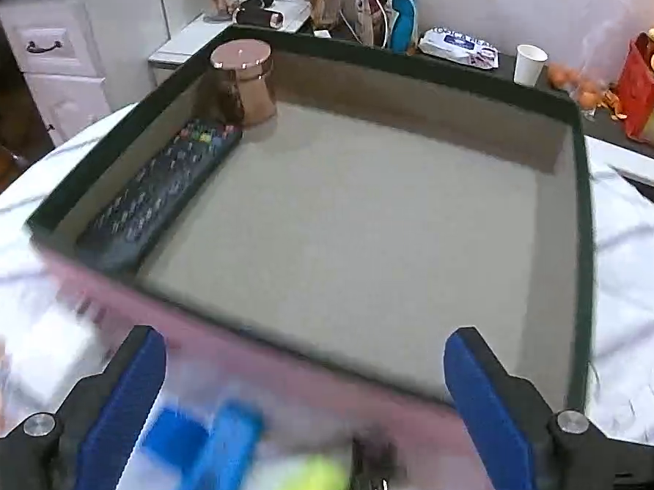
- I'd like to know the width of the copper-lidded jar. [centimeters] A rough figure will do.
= 4
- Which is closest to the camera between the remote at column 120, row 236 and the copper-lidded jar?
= remote
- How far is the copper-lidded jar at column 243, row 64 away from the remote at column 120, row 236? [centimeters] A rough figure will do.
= 15
